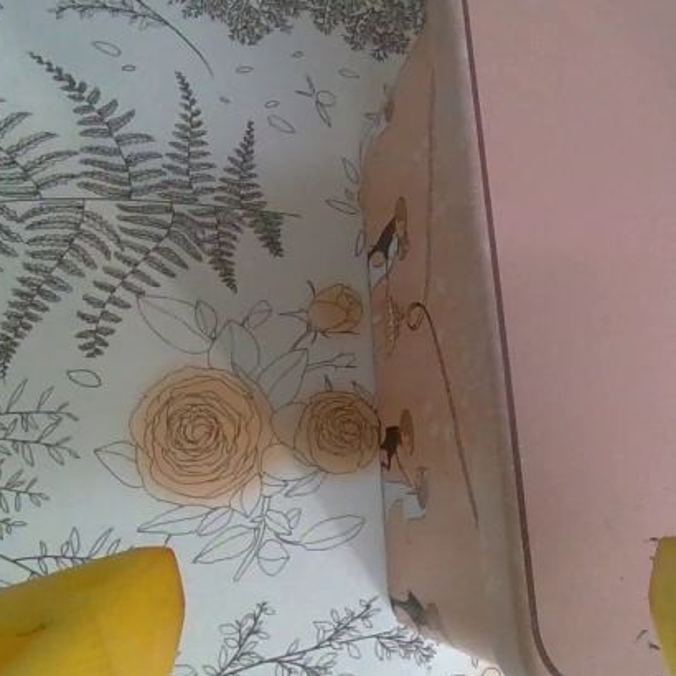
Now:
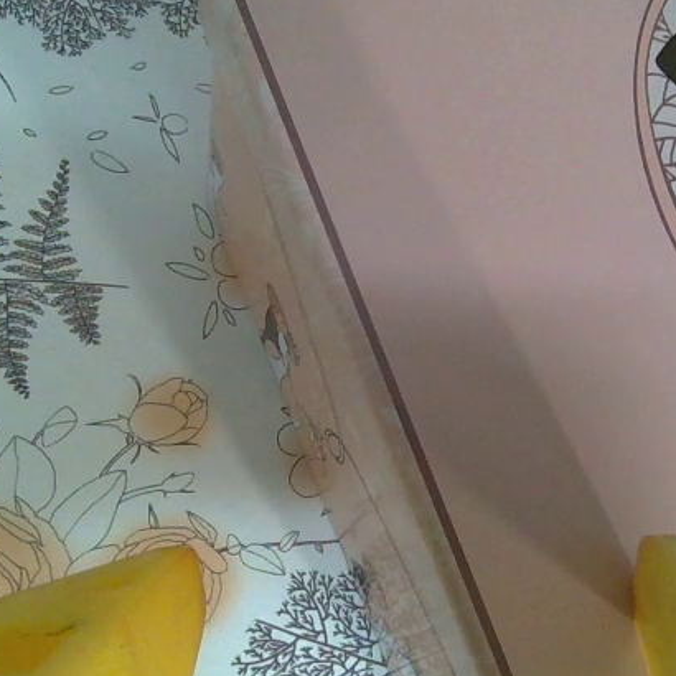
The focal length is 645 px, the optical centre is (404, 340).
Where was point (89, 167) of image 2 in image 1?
[268, 127]
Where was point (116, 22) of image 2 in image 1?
[279, 21]
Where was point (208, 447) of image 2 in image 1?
[364, 336]
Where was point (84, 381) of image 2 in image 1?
[275, 283]
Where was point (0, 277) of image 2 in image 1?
[211, 204]
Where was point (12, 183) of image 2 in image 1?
[215, 137]
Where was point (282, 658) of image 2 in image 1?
hidden
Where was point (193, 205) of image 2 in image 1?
[343, 158]
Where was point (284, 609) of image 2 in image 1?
hidden
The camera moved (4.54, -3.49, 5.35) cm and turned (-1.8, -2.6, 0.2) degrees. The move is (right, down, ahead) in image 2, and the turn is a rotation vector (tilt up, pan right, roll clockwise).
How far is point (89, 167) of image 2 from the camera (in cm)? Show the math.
Match in image 1: (268, 127)
Lens distortion: small
Without the rotation = (268, 127) rotated by (1.8, 2.6, -0.2) degrees = (296, 107)
Parallax in x = 296 - 89 = 207 px
Pixels from centre = 296 - 404 = -108 px
Depth = (focal length · move right - pixels from centre · move ahead) / parallax = (645 · 4.54 - (-108) · 5.35) / 207 = (2928.3 - (-577.8)) / 207 = 3506.1 / 207 = 16.9 cm
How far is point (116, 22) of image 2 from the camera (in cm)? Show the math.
Match in image 1: (279, 21)
Lens distortion: small
Without the rotation = (279, 21) rotated by (1.8, 2.6, -0.2) degrees = (306, -2)
Parallax in x = 306 - 116 = 190 px
Pixels from centre = 306 - 404 = -98 px
Depth = (focal length · move right - pixels from centre · move ahead) / parallax = (645 · 4.54 - (-98) · 5.35) / 190 = (2928.3 - (-524.3)) / 190 = 3452.6 / 190 = 18.2 cm
